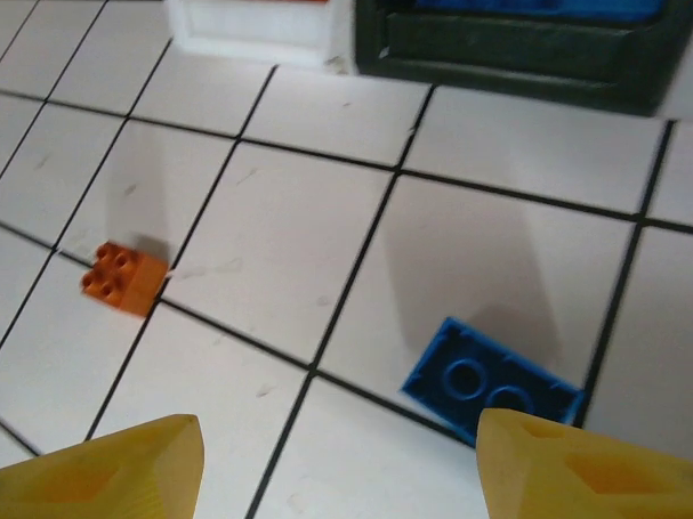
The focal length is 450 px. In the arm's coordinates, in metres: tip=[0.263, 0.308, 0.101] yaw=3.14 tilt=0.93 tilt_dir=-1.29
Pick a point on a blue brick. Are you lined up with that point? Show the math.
Blue brick: at (493, 386)
Going straight down, the gripper lands at: (422, 450)
Offset right in the image: about 0.030 m
Offset up in the image: about 0.019 m
Image right, in the arm's axes = (cos(yaw), sin(yaw)) = (cos(3.14), sin(3.14)) = (-1.000, 0.002)
Image up, in the arm's axes = (-sin(yaw), cos(yaw)) = (-0.002, -1.000)
Move = offset right * image right + offset up * image up = 0.030 * (-1.000, 0.002) + 0.019 * (-0.002, -1.000) = (-0.030, -0.019) m
Target = tip + move = (0.263, 0.308) + (-0.030, -0.019) = (0.233, 0.289) m
Length of the move = sqrt((-0.030)^2 + (-0.019)^2) = 0.036 m
Lined up (within 0.02 m)? 0.036 >= 0.02, so no
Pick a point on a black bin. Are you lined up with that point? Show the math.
Black bin: at (512, 49)
Going straight down, the gripper lands at: (422, 450)
Offset right in the image: about 0.057 m
Offset up in the image: about 0.137 m
Image right, in the arm's axes = (cos(yaw), sin(yaw)) = (cos(3.14), sin(3.14)) = (-1.000, 0.002)
Image up, in the arm's axes = (-sin(yaw), cos(yaw)) = (-0.002, -1.000)
Move = offset right * image right + offset up * image up = 0.057 * (-1.000, 0.002) + 0.137 * (-0.002, -1.000) = (-0.057, -0.137) m
Target = tip + move = (0.263, 0.308) + (-0.057, -0.137) = (0.206, 0.171) m
Length of the move = sqrt((-0.057)^2 + (-0.137)^2) = 0.148 m
Lined up (within 0.02 m)? 0.148 >= 0.02, so no
